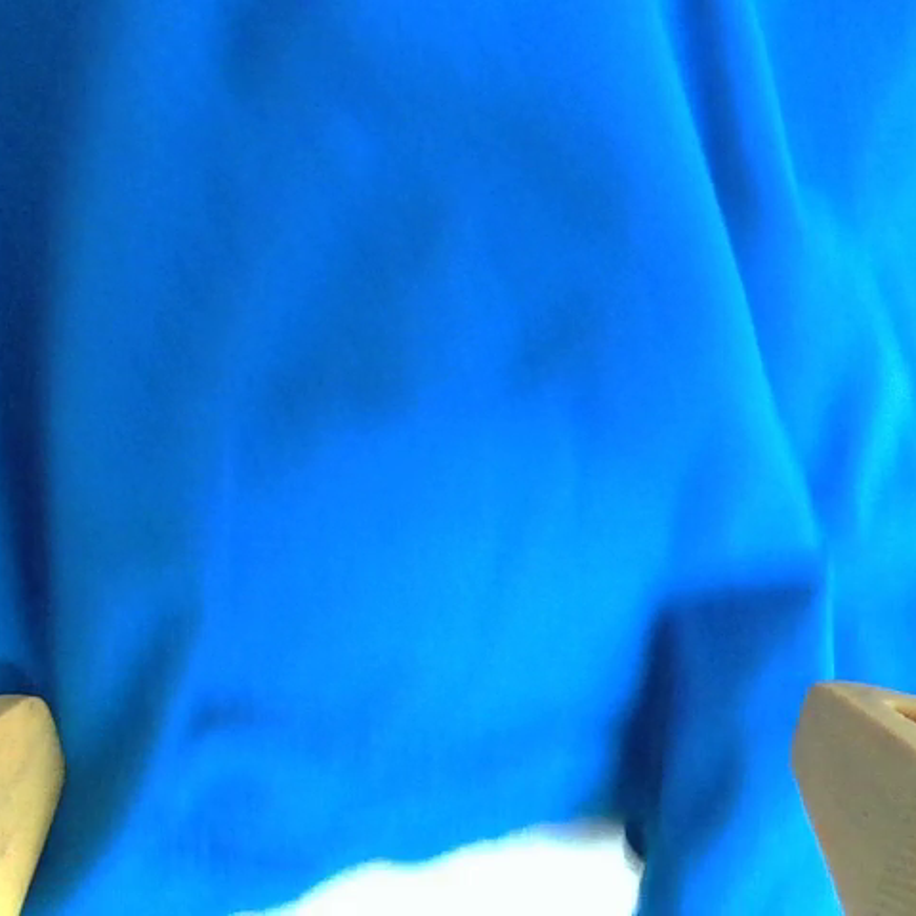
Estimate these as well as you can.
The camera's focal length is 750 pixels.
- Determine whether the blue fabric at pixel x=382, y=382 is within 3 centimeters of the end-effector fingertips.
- no
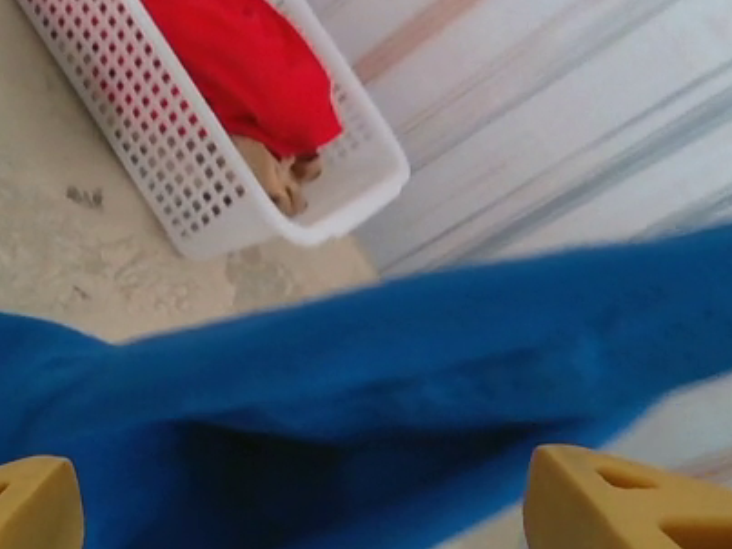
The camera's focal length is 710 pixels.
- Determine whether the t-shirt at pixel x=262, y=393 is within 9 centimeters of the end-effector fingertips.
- yes
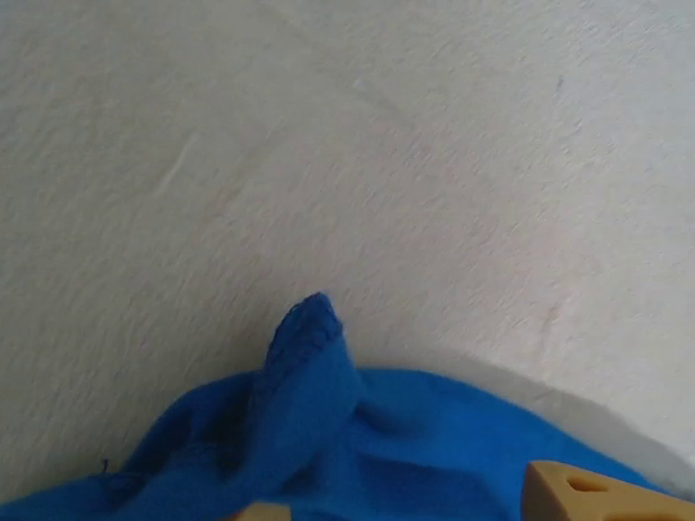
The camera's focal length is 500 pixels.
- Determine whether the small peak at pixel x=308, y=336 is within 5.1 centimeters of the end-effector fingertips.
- yes
